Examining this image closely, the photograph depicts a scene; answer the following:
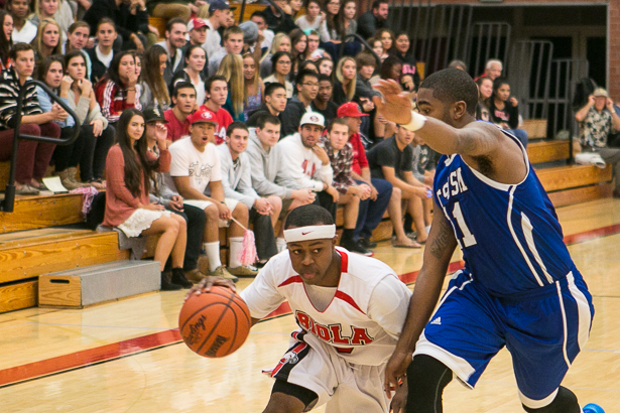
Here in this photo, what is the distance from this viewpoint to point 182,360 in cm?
706

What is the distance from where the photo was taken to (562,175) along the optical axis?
55.6 feet

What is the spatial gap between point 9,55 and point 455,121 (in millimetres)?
6500

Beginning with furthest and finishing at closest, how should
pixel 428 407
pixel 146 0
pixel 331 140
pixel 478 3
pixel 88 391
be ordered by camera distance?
1. pixel 478 3
2. pixel 146 0
3. pixel 331 140
4. pixel 88 391
5. pixel 428 407

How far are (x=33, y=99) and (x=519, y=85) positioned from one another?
1257 centimetres

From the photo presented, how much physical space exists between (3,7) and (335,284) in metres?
7.45

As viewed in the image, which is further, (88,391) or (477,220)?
(88,391)

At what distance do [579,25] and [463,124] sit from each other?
1829 centimetres

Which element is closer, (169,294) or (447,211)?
(447,211)

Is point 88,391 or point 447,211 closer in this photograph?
point 447,211

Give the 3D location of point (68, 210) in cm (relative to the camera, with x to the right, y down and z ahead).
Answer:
(-207, 3, 1002)

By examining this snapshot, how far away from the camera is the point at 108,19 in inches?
441

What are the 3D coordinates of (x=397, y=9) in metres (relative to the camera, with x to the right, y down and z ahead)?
(1.55, -3.50, 21.19)

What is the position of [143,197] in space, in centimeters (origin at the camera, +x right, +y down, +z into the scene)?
(-136, -7, 964)

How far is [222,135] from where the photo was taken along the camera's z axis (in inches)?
435

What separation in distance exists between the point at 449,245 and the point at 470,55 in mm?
17421

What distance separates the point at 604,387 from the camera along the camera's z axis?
6295mm

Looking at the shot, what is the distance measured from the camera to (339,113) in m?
11.8

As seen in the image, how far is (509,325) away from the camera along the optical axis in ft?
13.5

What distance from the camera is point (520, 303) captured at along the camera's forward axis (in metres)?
4.10

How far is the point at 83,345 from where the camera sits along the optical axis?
24.3 ft

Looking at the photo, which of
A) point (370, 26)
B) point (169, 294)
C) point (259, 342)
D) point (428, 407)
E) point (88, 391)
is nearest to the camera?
point (428, 407)

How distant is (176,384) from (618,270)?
18.0 ft
